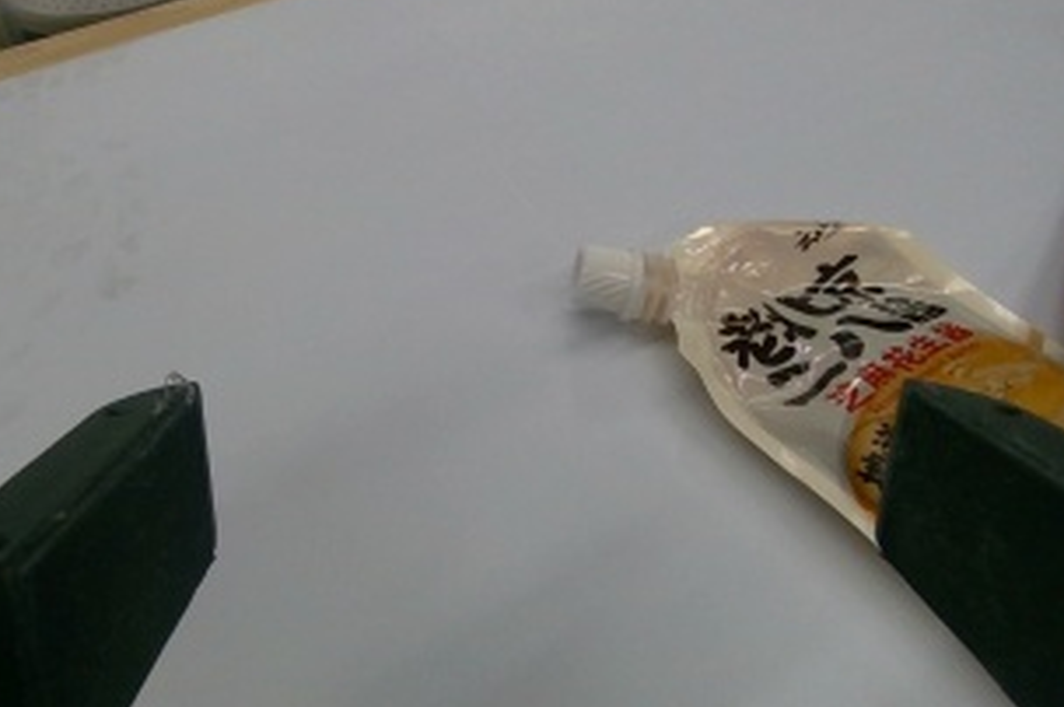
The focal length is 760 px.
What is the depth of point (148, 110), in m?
0.324
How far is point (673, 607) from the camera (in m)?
0.165
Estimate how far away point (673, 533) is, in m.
0.177
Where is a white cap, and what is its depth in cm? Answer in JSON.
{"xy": [607, 267], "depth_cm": 20.8}
